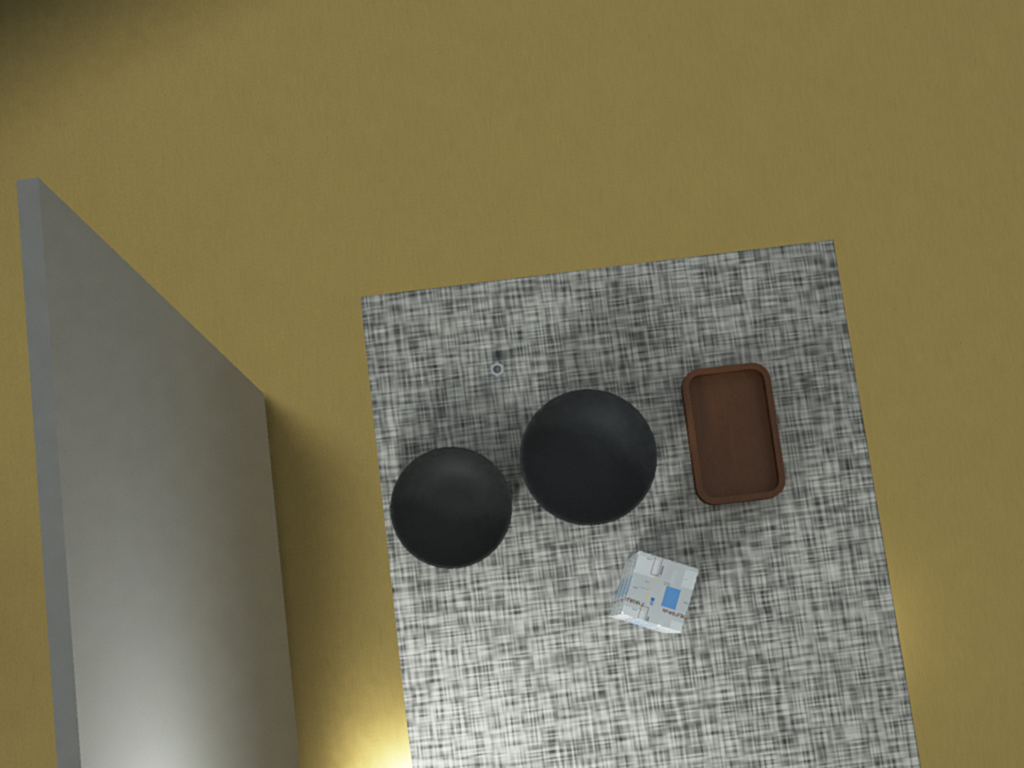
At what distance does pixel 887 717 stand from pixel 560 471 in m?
0.496

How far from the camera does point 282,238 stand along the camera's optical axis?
2.556 metres

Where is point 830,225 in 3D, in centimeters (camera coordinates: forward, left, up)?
(255.9, -55.6, 27.7)

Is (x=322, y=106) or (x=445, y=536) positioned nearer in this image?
(x=445, y=536)

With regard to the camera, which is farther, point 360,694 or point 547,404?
point 360,694

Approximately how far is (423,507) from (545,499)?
0.153m

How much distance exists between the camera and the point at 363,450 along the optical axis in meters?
2.493

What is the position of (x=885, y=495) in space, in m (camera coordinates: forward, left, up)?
(2.480, -0.632, -0.189)

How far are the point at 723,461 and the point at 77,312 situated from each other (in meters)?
0.822

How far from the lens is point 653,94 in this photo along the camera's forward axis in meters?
2.599

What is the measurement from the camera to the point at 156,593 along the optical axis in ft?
5.150

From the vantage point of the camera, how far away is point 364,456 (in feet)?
8.174

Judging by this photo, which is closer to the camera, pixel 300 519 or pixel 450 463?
pixel 450 463

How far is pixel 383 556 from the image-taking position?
2.463 metres

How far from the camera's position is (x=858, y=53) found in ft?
8.569

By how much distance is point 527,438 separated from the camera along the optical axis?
1.795m

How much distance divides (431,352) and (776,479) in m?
0.461
